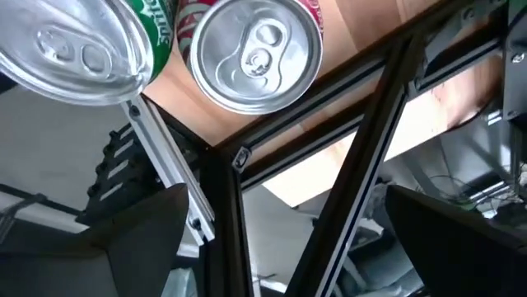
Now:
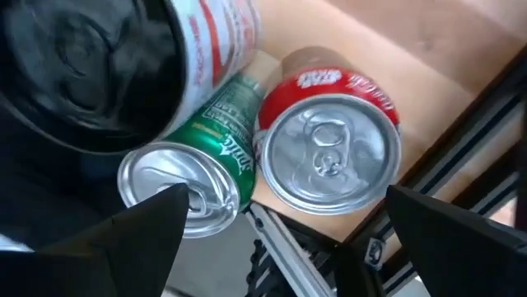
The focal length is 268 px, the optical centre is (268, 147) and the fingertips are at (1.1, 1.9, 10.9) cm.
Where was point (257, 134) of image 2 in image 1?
[190, 6]
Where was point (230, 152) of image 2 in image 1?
[152, 14]
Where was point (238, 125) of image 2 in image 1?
out of view
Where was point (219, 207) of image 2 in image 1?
[127, 75]
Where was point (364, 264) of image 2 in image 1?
[230, 167]
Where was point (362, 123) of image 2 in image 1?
[299, 32]
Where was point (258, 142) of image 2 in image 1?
[192, 15]
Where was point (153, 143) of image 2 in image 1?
out of view
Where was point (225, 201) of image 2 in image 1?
[137, 70]
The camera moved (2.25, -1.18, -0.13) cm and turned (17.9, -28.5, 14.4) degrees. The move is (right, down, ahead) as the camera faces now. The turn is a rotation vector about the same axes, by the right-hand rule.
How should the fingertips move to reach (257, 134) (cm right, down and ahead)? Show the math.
Same point in image 1: (190, 6)
Lens distortion: small
With the camera's turn undone = (190, 6) rotated by (-17.9, 28.5, -14.4) degrees = (308, 109)
Disparity in x = 308 - 257 = 51 px
Pixels from centre = 308 - 268 = 40 px
Depth = (focal length * move right - pixels from centre * move ahead) / disparity = (268 * 2.25 - 40 * (-0.13)) / 51 = (603 - (-5.2)) / 51 = 608.2 / 51 = 11.9 cm
Right of the camera = (x - centre x) * depth / focal length = (257 - 268) * 11.9 / 268 = -0.5 cm
Down from the camera = (y - centre y) * depth / focal length = (134 - 147) * 11.9 / 268 = -0.6 cm
Offset = (right, down, depth) - fingertips = (-0.5, -0.6, 11.9) - (1.1, 1.9, 10.9) = (-1.6, -2.5, 1.0) cm
Would the fingertips close on that exact spot? no
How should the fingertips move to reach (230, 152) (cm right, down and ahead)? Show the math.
Same point in image 1: (152, 14)
Lens distortion: small
With the camera's turn undone = (152, 14) rotated by (-17.9, 28.5, -14.4) degrees = (280, 126)
Disparity in x = 280 - 230 = 50 px
Pixels from centre = 280 - 268 = 12 px
Depth = (focal length * move right - pixels from centre * move ahead) / disparity = (268 * 2.25 - 12 * (-0.13)) / 50 = (603 - (-1.56)) / 50 = 604.56 / 50 = 12.1 cm
Right of the camera = (x - centre x) * depth / focal length = (230 - 268) * 12.1 / 268 = -1.7 cm
Down from the camera = (y - centre y) * depth / focal length = (152 - 147) * 12.1 / 268 = 0.2 cm
Offset = (right, down, depth) - fingertips = (-1.7, 0.2, 12.1) - (1.1, 1.9, 10.9) = (-2.8, -1.7, 1.2) cm
Would the fingertips close on that exact spot? no
